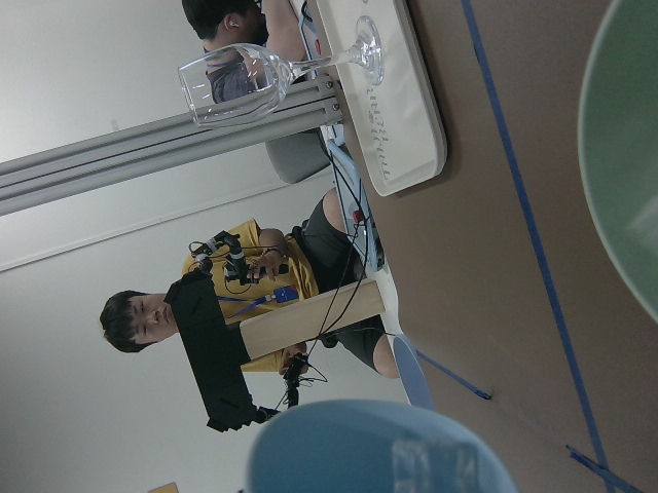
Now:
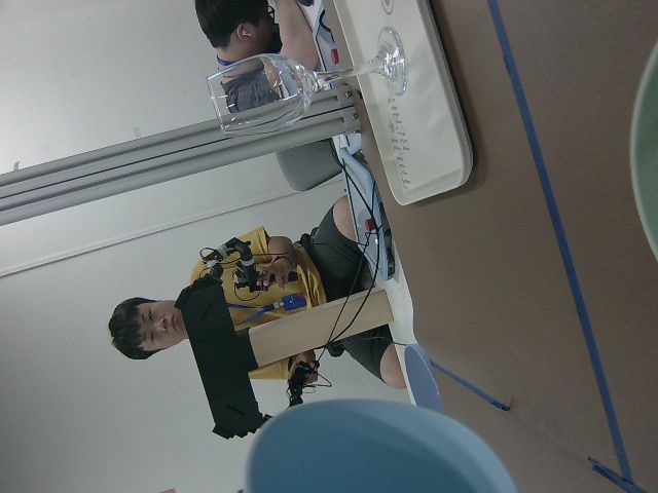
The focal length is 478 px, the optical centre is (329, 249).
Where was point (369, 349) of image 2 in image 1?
[362, 340]
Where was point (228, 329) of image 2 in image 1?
[219, 322]
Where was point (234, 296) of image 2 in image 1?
[225, 289]
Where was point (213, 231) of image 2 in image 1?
[205, 225]
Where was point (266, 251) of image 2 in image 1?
[258, 243]
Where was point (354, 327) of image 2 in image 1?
[345, 318]
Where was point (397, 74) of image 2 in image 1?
[374, 64]
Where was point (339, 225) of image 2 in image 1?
[329, 217]
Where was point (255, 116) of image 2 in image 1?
[231, 108]
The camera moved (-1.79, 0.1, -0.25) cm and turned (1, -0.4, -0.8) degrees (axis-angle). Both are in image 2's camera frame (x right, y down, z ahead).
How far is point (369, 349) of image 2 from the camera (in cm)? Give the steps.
Same point in image 1: (362, 340)
Lens distortion: small
Without the rotation = (362, 340) rotated by (-1, 0.4, 0.8) degrees = (364, 349)
Parallax in x = 364 − 369 = -5 px, too small to triangulate
Depth by eye ≈ 154.4 cm
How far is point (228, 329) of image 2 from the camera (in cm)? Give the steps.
Same point in image 1: (219, 322)
Lens distortion: small
Without the rotation = (219, 322) rotated by (-1, 0.4, 0.8) degrees = (221, 329)
Parallax in x = 221 − 228 = -7 px, too small to triangulate
Depth by eye ≈ 127.3 cm
